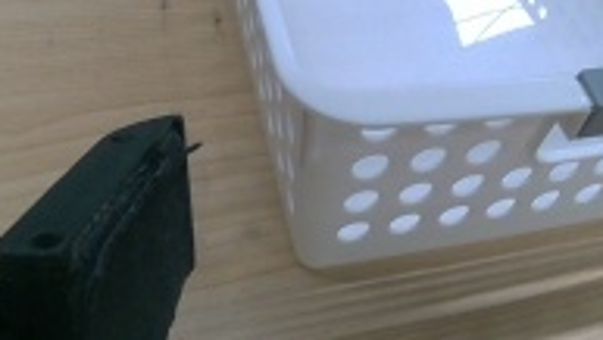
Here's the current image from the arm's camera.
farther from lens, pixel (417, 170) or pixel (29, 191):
pixel (29, 191)
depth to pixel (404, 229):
19.4 cm
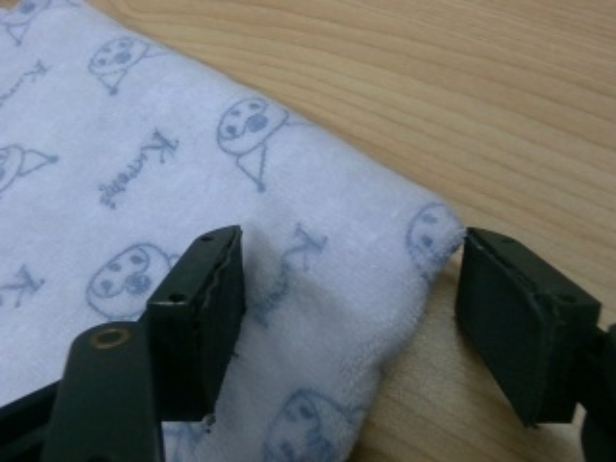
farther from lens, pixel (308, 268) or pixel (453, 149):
pixel (453, 149)
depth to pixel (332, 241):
9.1 cm
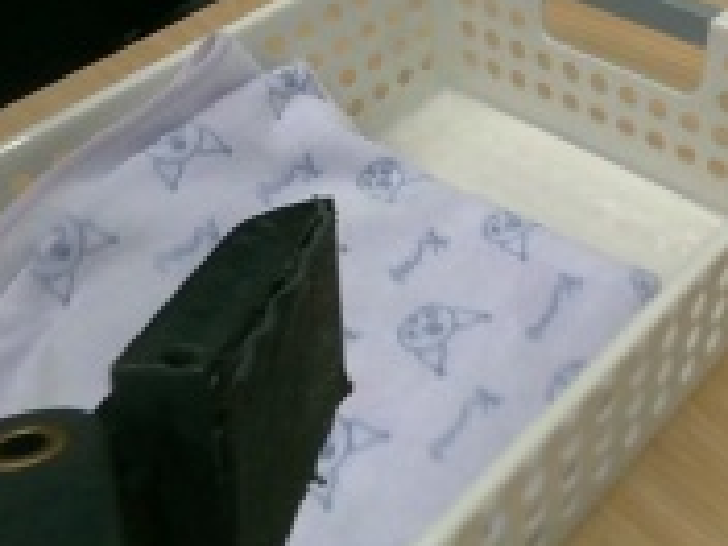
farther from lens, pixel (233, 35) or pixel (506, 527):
pixel (233, 35)
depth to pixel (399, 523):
25.5 cm
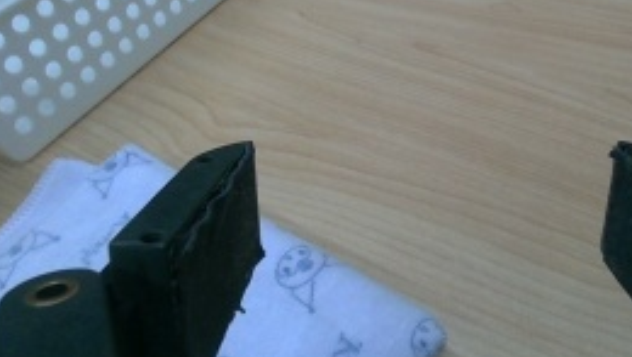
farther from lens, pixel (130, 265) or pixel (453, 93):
pixel (453, 93)
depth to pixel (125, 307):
7.1 cm
